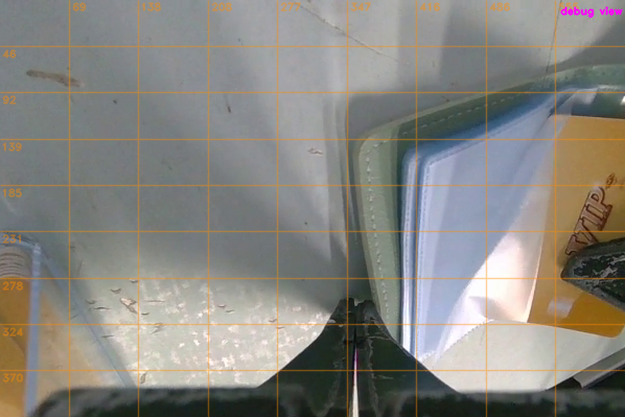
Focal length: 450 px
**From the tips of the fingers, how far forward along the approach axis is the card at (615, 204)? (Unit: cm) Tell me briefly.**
Roughly 2.5 cm.

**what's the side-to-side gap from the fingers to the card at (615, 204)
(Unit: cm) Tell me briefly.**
8.6 cm to the right, roughly.

